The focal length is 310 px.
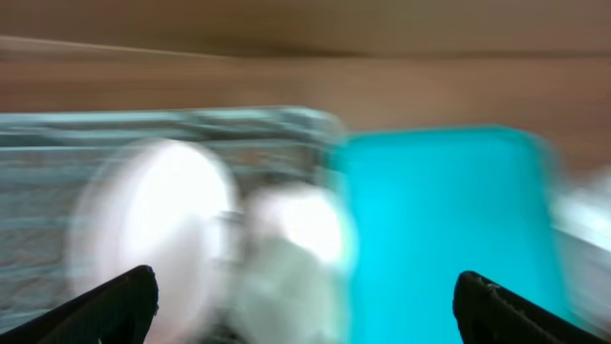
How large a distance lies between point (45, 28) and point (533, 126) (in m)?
0.709

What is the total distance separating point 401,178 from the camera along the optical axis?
438mm

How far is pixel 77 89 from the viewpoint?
1.451ft

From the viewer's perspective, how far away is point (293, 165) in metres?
0.415

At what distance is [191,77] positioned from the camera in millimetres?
452

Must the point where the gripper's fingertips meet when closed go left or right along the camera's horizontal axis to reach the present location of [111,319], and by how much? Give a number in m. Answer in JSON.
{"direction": "left", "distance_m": 0.046}

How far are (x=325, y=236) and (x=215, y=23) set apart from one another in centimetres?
30.1

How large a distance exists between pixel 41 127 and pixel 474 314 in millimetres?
444

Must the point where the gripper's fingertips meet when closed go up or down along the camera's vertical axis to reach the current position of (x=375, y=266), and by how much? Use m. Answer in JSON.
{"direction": "down", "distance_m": 0.090}

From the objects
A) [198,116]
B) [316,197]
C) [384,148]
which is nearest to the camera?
[316,197]

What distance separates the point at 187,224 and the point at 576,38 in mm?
583

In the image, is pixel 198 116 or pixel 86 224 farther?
pixel 86 224

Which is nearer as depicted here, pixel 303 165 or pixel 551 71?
pixel 303 165

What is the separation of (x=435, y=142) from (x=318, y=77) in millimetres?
196

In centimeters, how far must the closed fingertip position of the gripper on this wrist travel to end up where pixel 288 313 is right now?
17.5

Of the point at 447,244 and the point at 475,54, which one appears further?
the point at 475,54

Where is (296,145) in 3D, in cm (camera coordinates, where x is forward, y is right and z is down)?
(41.6, -1.4, -3.6)

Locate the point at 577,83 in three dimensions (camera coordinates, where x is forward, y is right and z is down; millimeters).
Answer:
(483, 425, -140)

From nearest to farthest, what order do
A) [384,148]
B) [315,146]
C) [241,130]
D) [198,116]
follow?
[198,116] → [241,130] → [315,146] → [384,148]

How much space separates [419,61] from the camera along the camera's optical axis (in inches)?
18.75

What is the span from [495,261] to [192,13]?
50.9cm

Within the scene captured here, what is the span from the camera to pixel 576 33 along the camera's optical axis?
1.416 ft

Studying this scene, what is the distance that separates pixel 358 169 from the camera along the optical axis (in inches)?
17.18

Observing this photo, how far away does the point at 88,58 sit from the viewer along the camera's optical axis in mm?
451

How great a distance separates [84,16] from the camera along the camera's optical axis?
38.5 cm

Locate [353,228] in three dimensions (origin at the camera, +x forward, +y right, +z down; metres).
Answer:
(0.420, 0.064, 0.076)

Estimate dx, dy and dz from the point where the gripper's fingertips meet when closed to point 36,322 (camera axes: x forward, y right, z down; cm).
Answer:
(-3.5, -5.2, -0.5)
